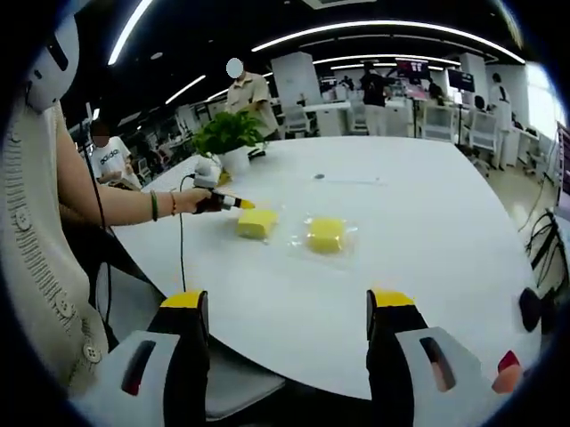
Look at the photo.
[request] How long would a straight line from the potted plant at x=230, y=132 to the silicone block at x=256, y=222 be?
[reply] 0.532 m
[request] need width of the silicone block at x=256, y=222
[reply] 0.093 m
